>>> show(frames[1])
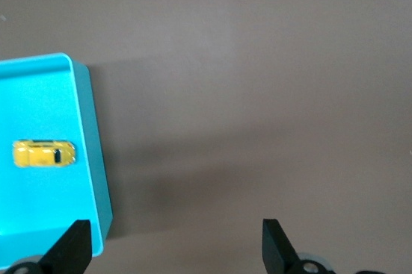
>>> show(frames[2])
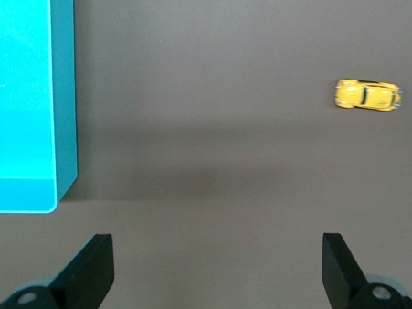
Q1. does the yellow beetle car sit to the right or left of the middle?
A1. Right

